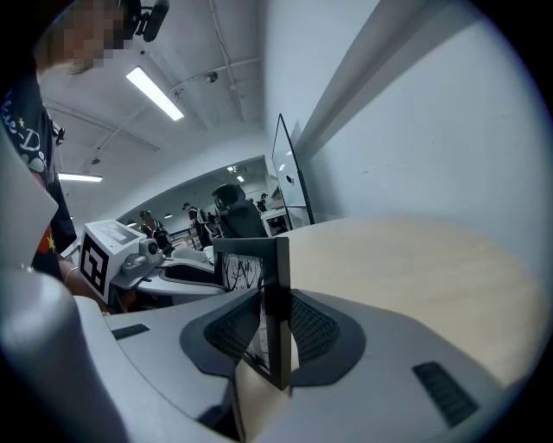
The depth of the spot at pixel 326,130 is 819 millimetres.
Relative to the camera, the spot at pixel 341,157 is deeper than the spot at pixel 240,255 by 672 millimetres.
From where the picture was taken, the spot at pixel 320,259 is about 376 millimetres away.
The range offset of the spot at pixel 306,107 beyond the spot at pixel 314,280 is 425 millimetres.
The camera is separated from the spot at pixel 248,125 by 2414 millimetres.
